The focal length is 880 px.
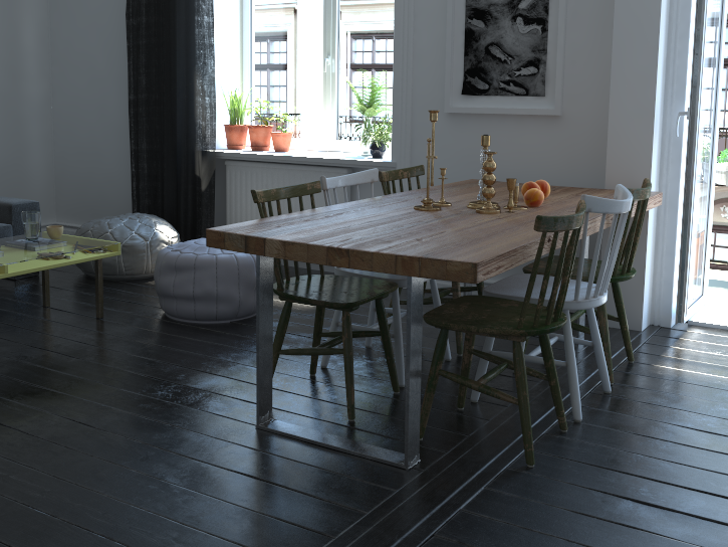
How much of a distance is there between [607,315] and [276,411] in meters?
1.45

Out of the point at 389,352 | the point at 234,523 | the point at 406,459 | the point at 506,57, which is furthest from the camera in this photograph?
the point at 506,57

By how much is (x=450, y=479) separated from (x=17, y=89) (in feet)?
17.0

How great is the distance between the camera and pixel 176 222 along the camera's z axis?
622 centimetres

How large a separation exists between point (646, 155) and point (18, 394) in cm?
309

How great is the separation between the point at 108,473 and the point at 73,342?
5.01ft

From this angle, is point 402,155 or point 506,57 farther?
point 402,155

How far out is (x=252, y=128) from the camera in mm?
6067

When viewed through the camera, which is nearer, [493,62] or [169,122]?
[493,62]

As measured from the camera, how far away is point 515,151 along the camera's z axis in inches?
195

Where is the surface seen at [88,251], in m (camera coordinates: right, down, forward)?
(-1.42, -0.11, 4.50)

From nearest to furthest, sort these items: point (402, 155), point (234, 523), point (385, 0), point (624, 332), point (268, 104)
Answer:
point (234, 523), point (624, 332), point (402, 155), point (385, 0), point (268, 104)

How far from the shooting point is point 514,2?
4.81 metres

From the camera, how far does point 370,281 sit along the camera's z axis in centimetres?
356

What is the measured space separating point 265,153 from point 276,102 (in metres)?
0.61

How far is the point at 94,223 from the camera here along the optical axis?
18.1ft

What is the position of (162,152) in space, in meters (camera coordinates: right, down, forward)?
(-1.43, -0.85, 6.15)

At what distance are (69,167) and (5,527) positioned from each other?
4.88m

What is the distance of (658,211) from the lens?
459 cm

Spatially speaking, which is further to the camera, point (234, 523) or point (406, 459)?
point (406, 459)

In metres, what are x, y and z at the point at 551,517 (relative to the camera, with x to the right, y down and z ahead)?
(0.53, 0.69, 2.60)

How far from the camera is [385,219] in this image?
11.0 feet

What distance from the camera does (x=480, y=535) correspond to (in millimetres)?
2483
